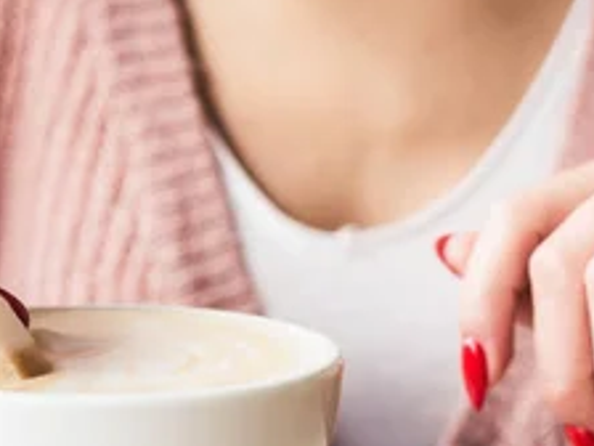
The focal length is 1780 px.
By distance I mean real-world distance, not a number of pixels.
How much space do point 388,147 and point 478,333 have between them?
41 centimetres

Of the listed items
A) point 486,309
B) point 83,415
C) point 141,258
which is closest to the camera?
point 83,415

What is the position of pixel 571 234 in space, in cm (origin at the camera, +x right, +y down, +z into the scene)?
(11, 0, 70)

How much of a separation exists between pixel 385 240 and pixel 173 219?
13 cm

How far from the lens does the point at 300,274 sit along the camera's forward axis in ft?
3.47

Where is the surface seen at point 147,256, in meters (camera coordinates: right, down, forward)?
(-0.09, 0.02, 1.02)

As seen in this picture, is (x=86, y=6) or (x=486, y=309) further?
(x=86, y=6)

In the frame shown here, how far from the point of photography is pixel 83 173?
3.45 feet

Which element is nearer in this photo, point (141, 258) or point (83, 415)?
point (83, 415)

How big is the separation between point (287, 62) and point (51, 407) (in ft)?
2.19

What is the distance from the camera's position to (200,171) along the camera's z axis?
1026mm

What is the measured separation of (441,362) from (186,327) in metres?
0.51

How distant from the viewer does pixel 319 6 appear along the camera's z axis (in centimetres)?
113

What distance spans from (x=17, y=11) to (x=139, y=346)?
0.58m

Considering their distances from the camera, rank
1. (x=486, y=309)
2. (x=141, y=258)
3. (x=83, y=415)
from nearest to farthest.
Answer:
1. (x=83, y=415)
2. (x=486, y=309)
3. (x=141, y=258)

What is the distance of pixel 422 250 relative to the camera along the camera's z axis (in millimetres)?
1070

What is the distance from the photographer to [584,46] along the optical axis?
3.59 ft

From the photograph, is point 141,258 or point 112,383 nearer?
point 112,383

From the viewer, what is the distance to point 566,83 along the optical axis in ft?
3.63

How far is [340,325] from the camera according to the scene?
1070mm

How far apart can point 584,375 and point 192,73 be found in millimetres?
421

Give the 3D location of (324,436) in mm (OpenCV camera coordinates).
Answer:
(8, 63, 523)

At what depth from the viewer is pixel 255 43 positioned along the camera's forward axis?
1116 mm
